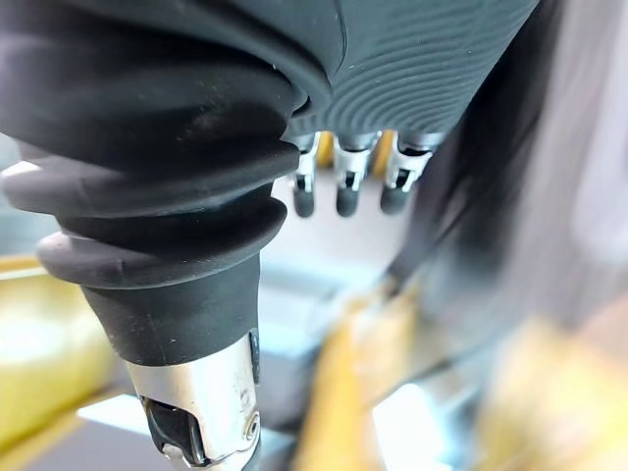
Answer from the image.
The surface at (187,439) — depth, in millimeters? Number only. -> 91
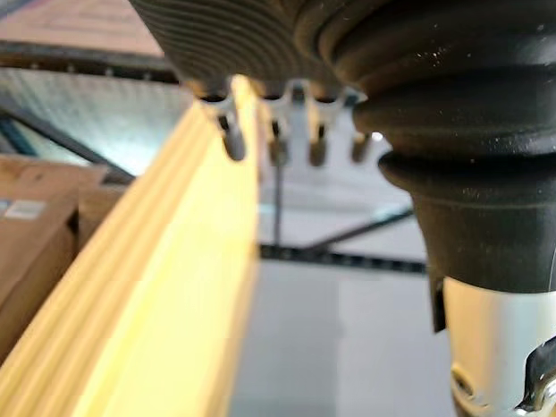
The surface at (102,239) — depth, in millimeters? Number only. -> 189
